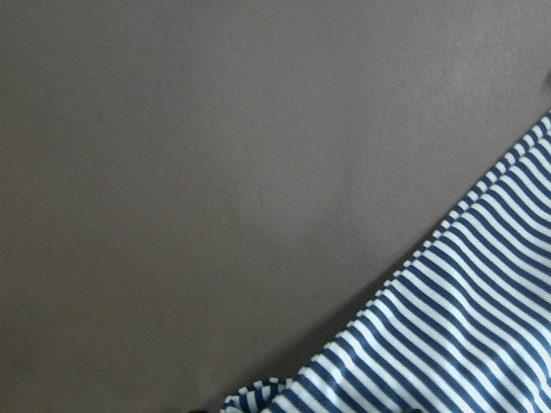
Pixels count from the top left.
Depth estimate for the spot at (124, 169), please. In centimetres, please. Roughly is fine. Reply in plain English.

The spot at (124, 169) is at a depth of 16 centimetres.

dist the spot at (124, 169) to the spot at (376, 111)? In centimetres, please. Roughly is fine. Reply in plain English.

The Euclidean distance from the spot at (124, 169) to the spot at (376, 111) measures 11 centimetres.

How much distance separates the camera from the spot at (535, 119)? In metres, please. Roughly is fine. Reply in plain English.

In this image, the depth of the spot at (535, 119) is roughly 0.18 metres.

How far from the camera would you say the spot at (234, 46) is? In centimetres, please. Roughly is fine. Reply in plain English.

The range from the camera to the spot at (234, 46) is 16 centimetres.

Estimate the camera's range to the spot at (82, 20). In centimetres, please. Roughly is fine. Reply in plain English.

The camera sees the spot at (82, 20) at a depth of 16 centimetres.

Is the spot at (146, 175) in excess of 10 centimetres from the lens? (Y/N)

Y.

